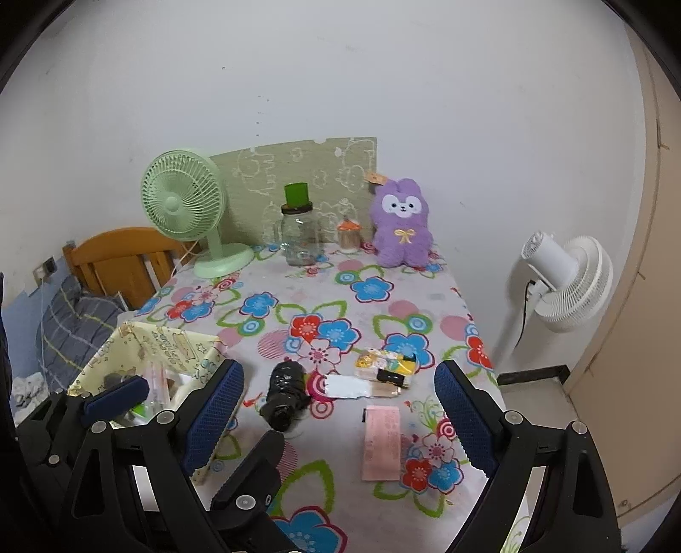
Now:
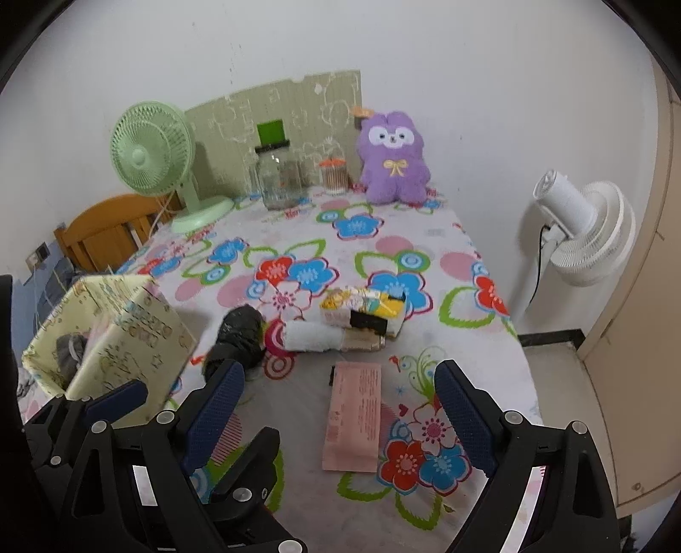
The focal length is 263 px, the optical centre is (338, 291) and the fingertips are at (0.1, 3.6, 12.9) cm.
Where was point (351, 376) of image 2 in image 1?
[378, 416]
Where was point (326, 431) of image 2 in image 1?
[364, 454]
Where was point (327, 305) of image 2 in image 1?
[360, 364]
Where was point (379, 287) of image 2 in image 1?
[394, 347]
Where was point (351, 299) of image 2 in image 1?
[378, 361]
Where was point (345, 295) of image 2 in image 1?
[373, 357]
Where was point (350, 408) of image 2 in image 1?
[379, 438]
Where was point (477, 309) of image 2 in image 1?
[468, 364]
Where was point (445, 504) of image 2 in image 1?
[447, 499]
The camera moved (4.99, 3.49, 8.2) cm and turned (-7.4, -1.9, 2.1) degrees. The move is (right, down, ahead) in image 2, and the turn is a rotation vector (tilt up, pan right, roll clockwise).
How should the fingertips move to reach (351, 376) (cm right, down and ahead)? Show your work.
Match in image 1: (378, 416)
Lens distortion: too large to triangulate
Depth ≈ 20.9 cm
Right of the camera ≈ 1.1 cm
Down from the camera ≈ 7.0 cm
From the fingertips = (right, down, depth) − fingertips = (1.1, 7.0, 20.9) − (0.1, 3.6, 12.9) = (1.0, 3.4, 8.0) cm
Between the fingers? no
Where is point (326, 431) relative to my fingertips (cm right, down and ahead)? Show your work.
Match in image 1: (364, 454)
Lens distortion: too large to triangulate
Depth ≈ 17.4 cm
Right of the camera ≈ -0.9 cm
Down from the camera ≈ 10.3 cm
From the fingertips = (right, down, depth) − fingertips = (-0.9, 10.3, 17.4) − (0.1, 3.6, 12.9) = (-1.0, 6.7, 4.5) cm
Between the fingers? no
